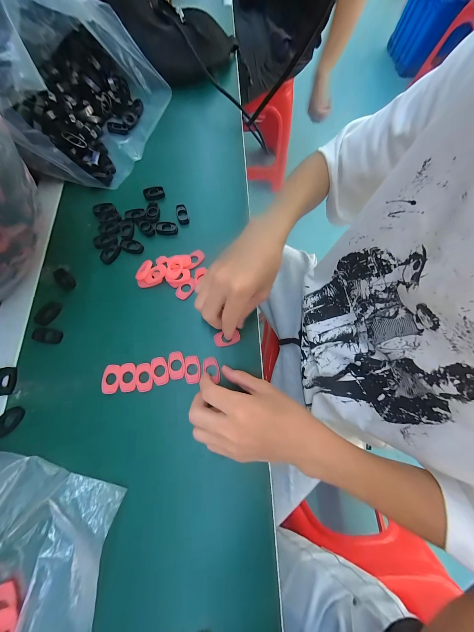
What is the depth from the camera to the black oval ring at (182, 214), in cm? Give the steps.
Opposite edges: (179, 204), (185, 225)
True size across the line of sight ≈ 3.4 cm
Apparent size = √((185 - 179)² + (225 - 204)²) = 22 px
Focal length ≈ 200 px
Distance = focal length · true size / apparent size = 200 · 3.4 / 22 = 30.9 cm
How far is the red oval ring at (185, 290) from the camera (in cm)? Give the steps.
Opposite edges: (176, 297), (195, 282)
True size across the line of sight ≈ 3.2 cm
Apparent size = √((195 - 176)² + (297 - 282)²) = 24 px
Distance = focal length · true size / apparent size = 200 · 3.2 / 24 = 26.7 cm
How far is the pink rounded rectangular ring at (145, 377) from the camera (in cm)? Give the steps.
Opposite edges: (142, 363), (145, 392)
True size across the line of sight ≈ 3.4 cm
Apparent size = √((145 - 142)² + (392 - 363)²) = 29 px
Distance = focal length · true size / apparent size = 200 · 3.4 / 29 = 23.4 cm
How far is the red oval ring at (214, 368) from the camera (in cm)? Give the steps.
Opposite edges: (208, 357), (217, 383)
True size across the line of sight ≈ 3.4 cm
Apparent size = √((217 - 208)² + (383 - 357)²) = 28 px
Distance = focal length · true size / apparent size = 200 · 3.4 / 28 = 24.3 cm
